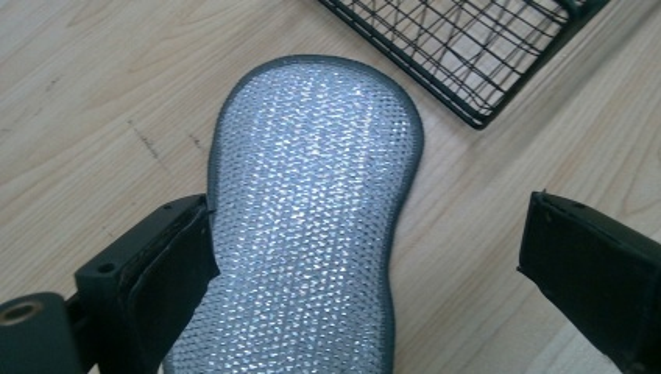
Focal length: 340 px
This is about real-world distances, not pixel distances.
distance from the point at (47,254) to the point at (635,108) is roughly 29.8 cm
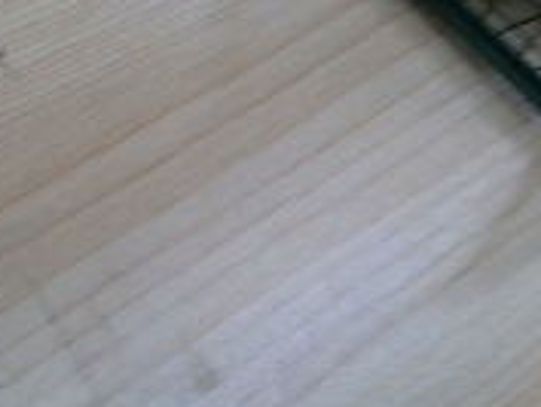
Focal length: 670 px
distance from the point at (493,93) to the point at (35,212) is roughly 11.8 cm
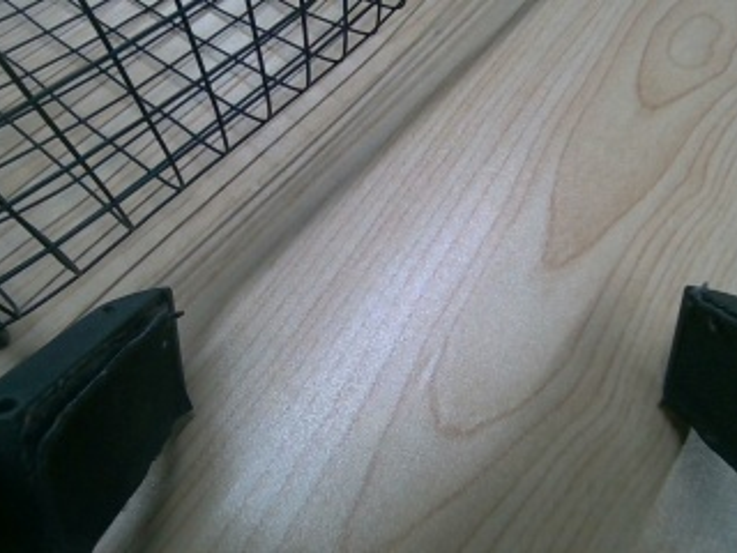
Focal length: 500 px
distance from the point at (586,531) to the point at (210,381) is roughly 7.3 cm
